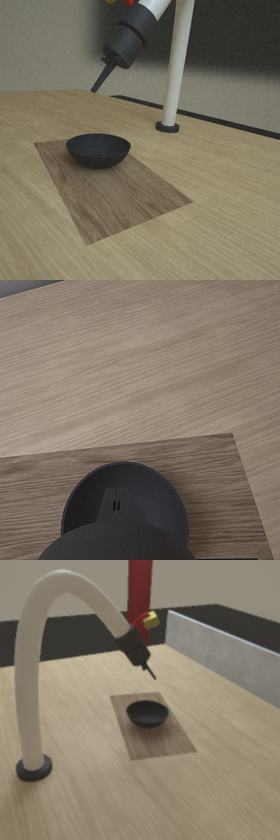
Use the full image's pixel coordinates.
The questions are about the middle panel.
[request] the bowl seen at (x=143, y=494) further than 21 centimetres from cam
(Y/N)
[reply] Y
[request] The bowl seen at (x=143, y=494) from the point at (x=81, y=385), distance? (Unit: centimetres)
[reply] Roughly 20.4 centimetres in a straight line.
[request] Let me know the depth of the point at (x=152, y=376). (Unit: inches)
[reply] Close to 15.8 inches.
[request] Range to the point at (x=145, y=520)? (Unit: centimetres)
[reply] The point at (x=145, y=520) sits about 30.2 centimetres away.
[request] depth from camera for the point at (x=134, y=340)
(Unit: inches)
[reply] The point at (x=134, y=340) sits about 17.1 inches away.
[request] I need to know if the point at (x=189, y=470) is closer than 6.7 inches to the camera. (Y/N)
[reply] N
